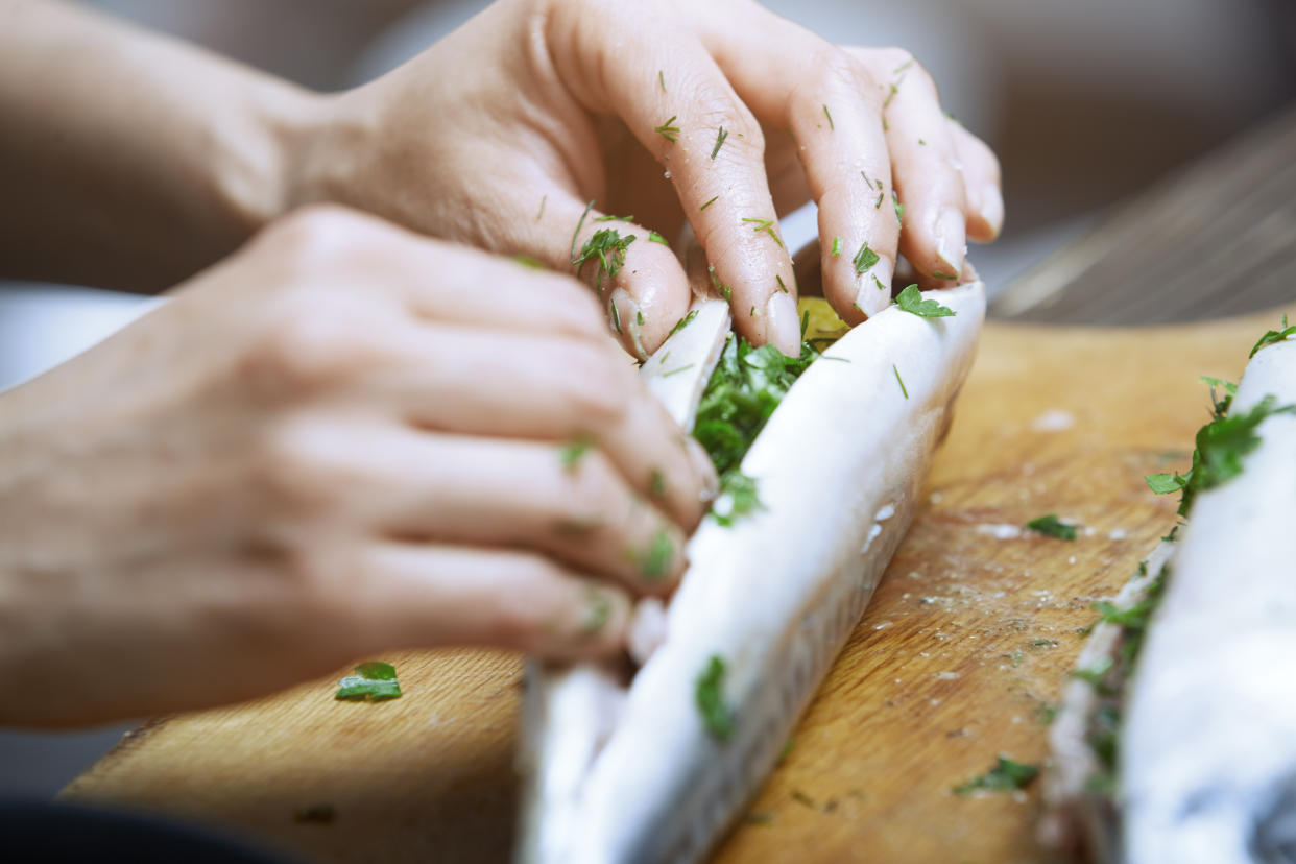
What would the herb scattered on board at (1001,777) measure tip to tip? 1.8 cm end to end.
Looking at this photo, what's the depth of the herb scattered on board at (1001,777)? Maybe 29.1 cm.
